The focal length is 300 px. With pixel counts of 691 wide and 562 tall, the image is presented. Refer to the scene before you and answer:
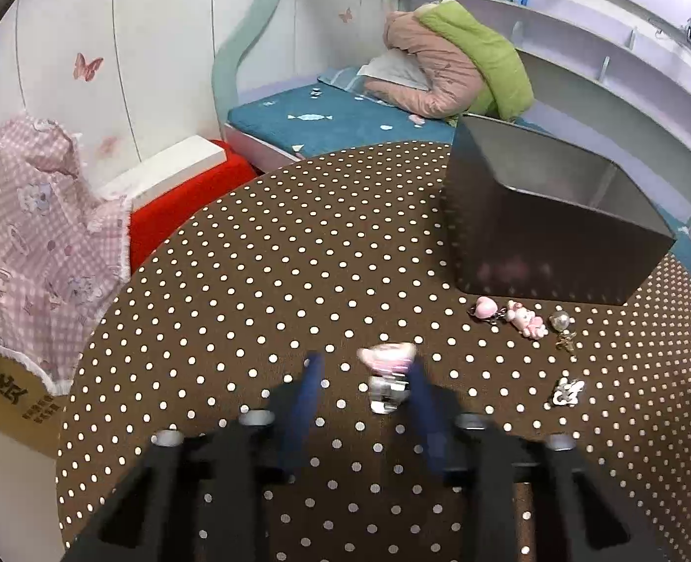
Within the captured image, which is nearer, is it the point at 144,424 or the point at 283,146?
the point at 144,424

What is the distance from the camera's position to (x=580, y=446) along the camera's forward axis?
9.6cm

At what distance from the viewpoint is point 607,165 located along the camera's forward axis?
0.512 feet

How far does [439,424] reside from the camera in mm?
73

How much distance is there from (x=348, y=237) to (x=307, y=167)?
0.093m

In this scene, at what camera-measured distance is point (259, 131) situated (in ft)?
3.182

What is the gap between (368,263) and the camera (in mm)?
169

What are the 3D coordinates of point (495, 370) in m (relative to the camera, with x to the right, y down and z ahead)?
(0.071, 0.042, 0.126)

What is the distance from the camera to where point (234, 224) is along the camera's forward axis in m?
0.191

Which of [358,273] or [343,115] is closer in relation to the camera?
[358,273]

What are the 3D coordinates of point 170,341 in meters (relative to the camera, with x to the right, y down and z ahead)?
(-0.091, 0.030, 0.135)

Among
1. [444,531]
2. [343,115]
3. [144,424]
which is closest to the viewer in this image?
[444,531]

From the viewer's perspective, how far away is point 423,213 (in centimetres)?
19.9

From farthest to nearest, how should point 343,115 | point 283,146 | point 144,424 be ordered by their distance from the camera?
point 343,115 → point 283,146 → point 144,424

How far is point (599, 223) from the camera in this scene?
4.12 inches

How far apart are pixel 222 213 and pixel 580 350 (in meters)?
0.246

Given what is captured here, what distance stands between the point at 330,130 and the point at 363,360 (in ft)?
3.167

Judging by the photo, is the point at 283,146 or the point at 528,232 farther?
the point at 283,146

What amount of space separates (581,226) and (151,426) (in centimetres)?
22.1

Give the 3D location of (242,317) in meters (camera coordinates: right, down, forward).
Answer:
(-0.052, 0.018, 0.145)

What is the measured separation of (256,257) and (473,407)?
14.0cm

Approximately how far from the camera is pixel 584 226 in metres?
0.108

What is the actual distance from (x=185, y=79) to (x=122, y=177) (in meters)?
0.451
